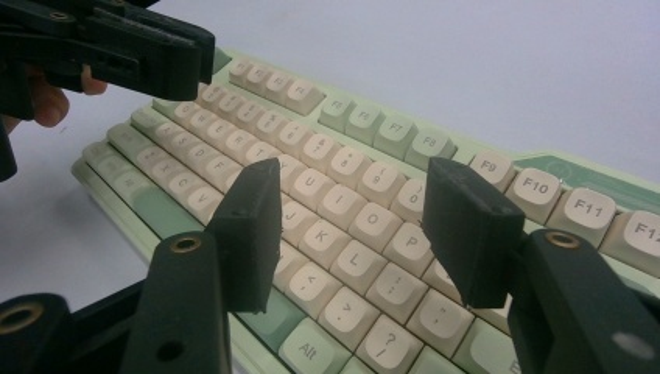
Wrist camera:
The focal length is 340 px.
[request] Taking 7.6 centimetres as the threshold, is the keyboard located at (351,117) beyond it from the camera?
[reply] yes
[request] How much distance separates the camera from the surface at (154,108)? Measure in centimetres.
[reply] 23.6
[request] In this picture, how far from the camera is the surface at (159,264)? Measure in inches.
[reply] 2.6
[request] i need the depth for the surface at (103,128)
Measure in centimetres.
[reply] 27.8
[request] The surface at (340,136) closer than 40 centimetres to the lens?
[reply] yes
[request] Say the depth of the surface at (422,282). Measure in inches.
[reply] 5.0
